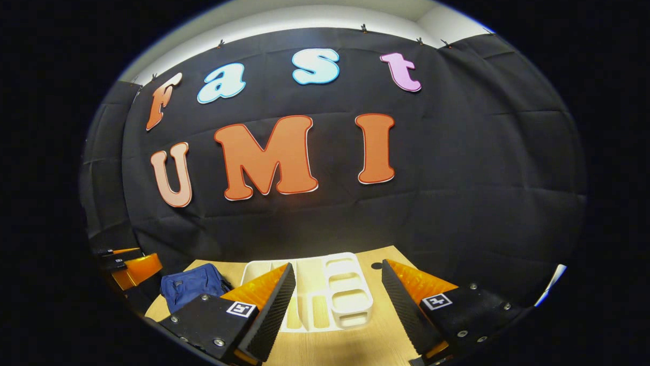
The range from the camera to the surface at (428, 186) is seventy-three centimetres.
In camera coordinates, the surface at (300, 235) has a depth of sixty-seven centimetres.
From the look of it, the surface at (275, 92) is fifty-six centimetres from the camera.
distance from the surface at (300, 235) to the surface at (209, 215) is roughly forty centimetres
From the lens, the surface at (459, 241) is about seventy-five centimetres away.
The vector from the surface at (428, 186) to the surface at (275, 92) has a length of eighty-two centimetres.
Of the surface at (437, 222) and the surface at (209, 215), the one with the larger depth is the surface at (437, 222).
